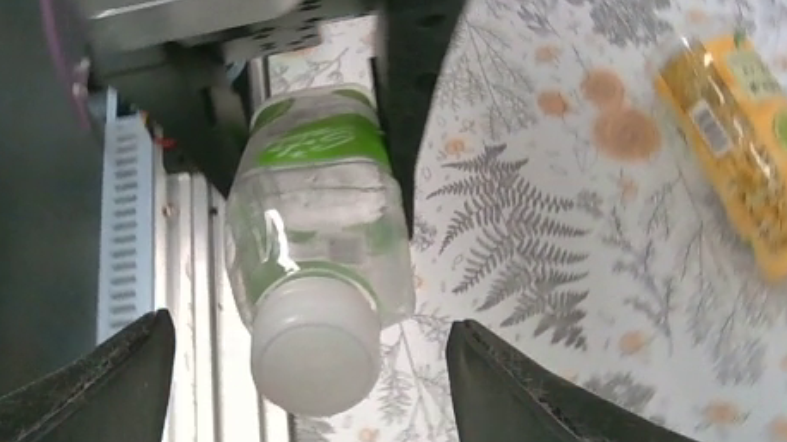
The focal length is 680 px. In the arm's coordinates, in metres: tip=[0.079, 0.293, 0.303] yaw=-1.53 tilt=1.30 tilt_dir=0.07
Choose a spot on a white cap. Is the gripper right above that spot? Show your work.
White cap: pixel (315, 344)
Going straight down, the gripper lands at: (314, 343)
Offset right in the picture: about 0.000 m
Offset up in the picture: about 0.000 m
Picture right, in the arm's axes = (cos(yaw), sin(yaw)) = (cos(-1.53), sin(-1.53)) = (0.041, -0.999)
Picture up, in the arm's axes = (-sin(yaw), cos(yaw)) = (0.999, 0.041)
Move = offset right * picture right + offset up * picture up = 0.000 * (0.041, -0.999) + 0.000 * (0.999, 0.041) = (0.000, 0.000) m
New position = tip + move = (0.079, 0.293) + (0.000, 0.000) = (0.079, 0.293) m
Distance to move = sqrt(0.000^2 + 0.000^2) = 0.000 m
Lined up (within 0.02 m)? 0.000 < 0.02, so yes
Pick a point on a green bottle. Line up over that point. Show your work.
Green bottle: pixel (315, 203)
Going straight down, the gripper lands at: (314, 343)
Offset right in the picture: about -0.002 m
Offset up in the picture: about 0.046 m
Picture right, in the arm's axes = (cos(yaw), sin(yaw)) = (cos(-1.53), sin(-1.53)) = (0.041, -0.999)
Picture up, in the arm's axes = (-sin(yaw), cos(yaw)) = (0.999, 0.041)
Move = offset right * picture right + offset up * picture up = -0.002 * (0.041, -0.999) + 0.046 * (0.999, 0.041) = (0.046, 0.004) m
New position = tip + move = (0.079, 0.293) + (0.046, 0.004) = (0.125, 0.297) m
Distance to move = sqrt(0.046^2 + 0.004^2) = 0.046 m
Lined up to begin with (within 0.02 m)? 0.046 >= 0.02, so no
